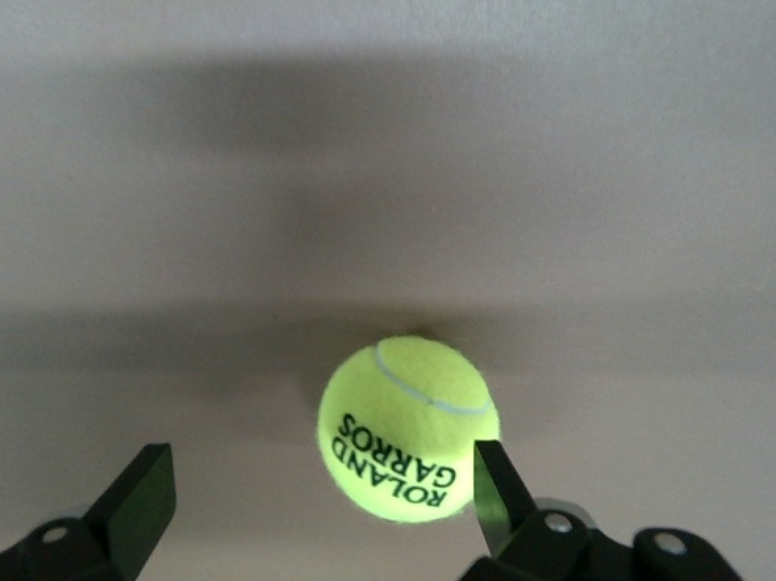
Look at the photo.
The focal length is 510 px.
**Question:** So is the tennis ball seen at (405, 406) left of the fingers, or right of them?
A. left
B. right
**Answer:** B

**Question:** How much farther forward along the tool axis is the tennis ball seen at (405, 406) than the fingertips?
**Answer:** 10 mm

